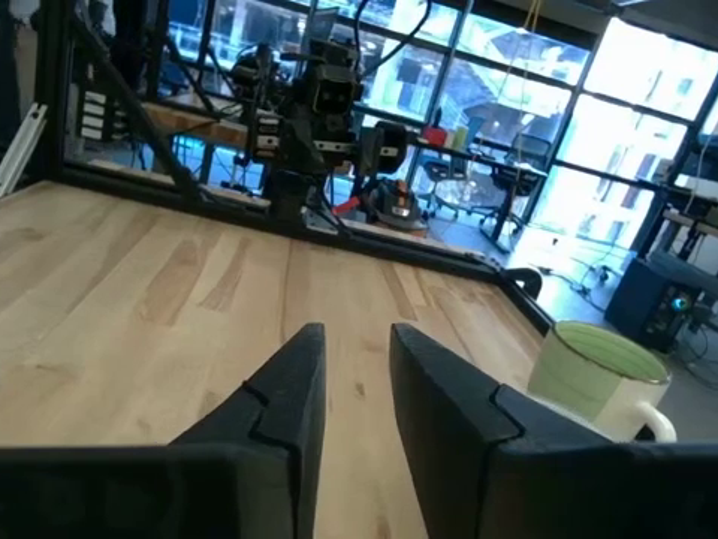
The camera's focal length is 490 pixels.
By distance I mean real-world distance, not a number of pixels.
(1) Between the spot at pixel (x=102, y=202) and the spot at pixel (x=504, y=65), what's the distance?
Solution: roughly 4.429 m
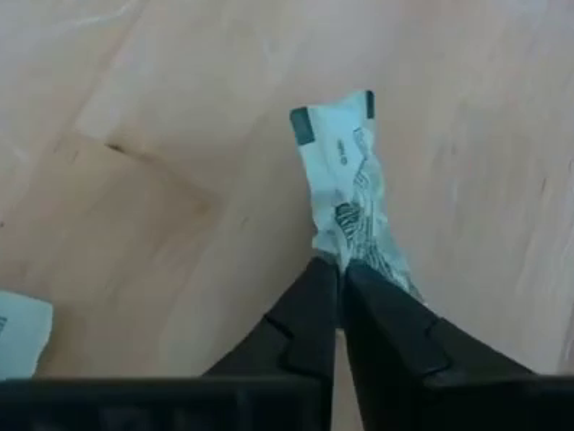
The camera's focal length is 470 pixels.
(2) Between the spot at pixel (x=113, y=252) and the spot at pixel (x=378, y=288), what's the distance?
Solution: roughly 0.061 m
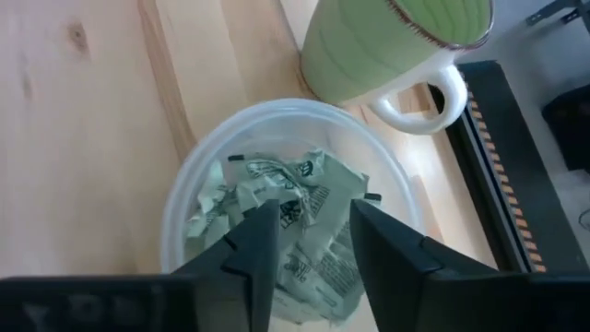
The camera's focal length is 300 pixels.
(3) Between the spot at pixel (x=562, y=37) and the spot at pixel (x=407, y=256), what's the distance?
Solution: roughly 3.303 m
